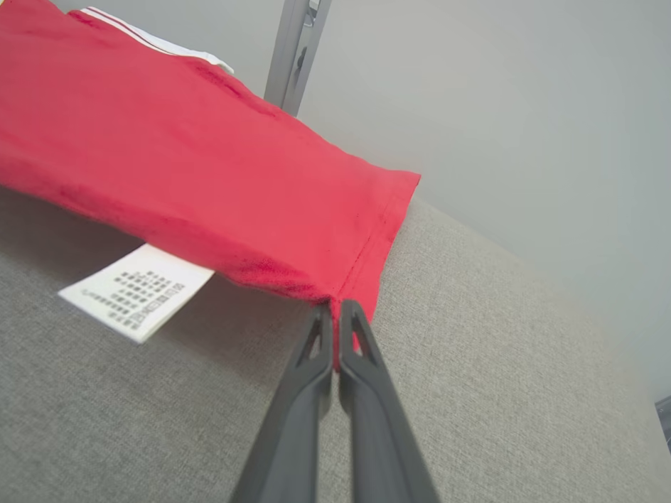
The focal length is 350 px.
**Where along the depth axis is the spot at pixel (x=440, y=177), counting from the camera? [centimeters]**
Somewhere near 63.4 cm.

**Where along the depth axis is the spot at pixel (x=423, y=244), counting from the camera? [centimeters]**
Somewhere near 30.5 cm.

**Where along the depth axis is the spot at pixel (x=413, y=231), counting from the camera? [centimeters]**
Somewhere near 31.3 cm.

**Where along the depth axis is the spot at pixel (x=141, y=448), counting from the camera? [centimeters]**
Somewhere near 12.3 cm.

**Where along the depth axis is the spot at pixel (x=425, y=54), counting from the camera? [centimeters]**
Somewhere near 56.0 cm.

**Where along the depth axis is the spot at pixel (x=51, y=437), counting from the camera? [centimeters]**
Somewhere near 11.6 cm.

